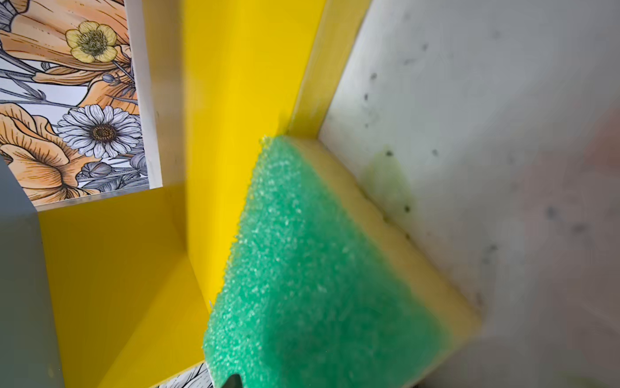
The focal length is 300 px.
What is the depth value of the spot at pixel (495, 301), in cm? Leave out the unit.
6.2
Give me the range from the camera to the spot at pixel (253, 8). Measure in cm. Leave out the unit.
9.8
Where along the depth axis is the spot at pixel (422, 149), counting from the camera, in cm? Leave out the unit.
7.0
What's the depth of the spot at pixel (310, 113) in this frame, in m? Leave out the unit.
0.095
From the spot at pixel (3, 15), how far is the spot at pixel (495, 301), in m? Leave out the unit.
0.543
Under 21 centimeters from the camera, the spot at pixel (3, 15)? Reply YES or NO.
NO
